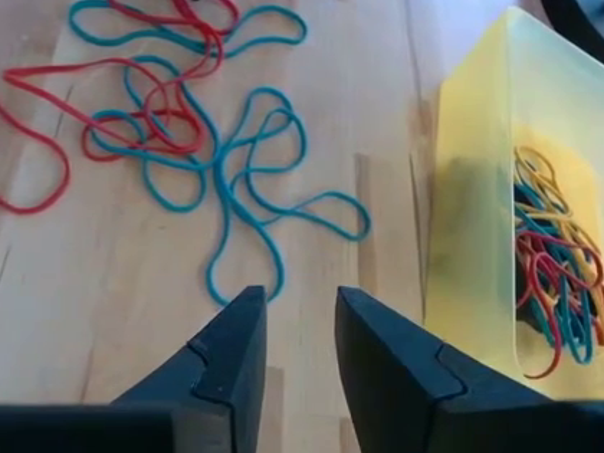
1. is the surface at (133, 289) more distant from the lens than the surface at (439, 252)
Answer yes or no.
no
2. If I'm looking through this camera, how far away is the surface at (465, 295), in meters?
0.249
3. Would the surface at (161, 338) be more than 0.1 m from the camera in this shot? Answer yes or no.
yes
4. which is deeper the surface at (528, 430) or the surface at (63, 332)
surface at (63, 332)
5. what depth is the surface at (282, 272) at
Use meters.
0.240
